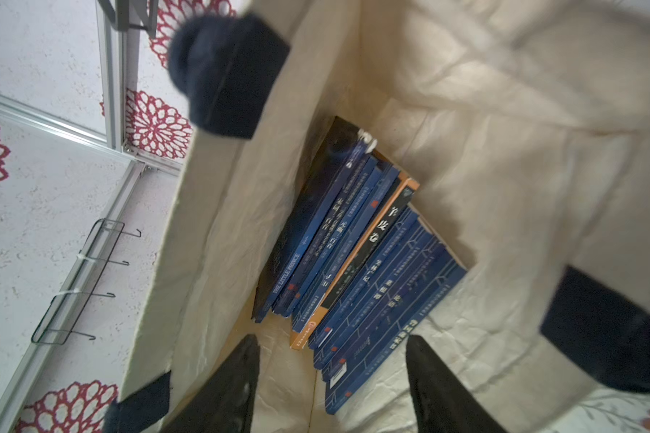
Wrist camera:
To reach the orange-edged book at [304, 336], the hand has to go left.
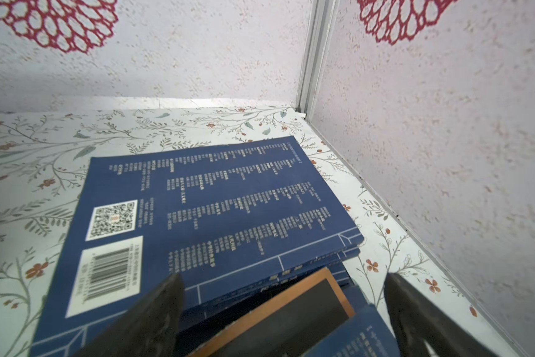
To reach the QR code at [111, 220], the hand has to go left.
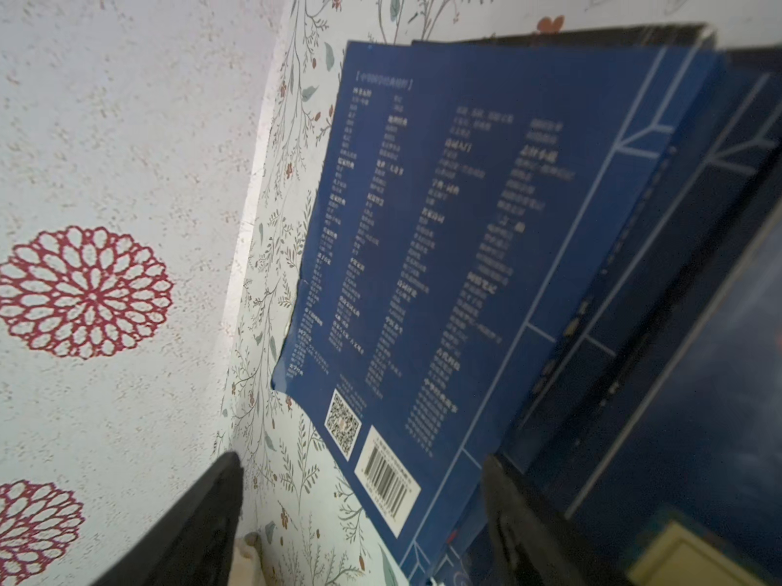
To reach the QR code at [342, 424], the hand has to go left.
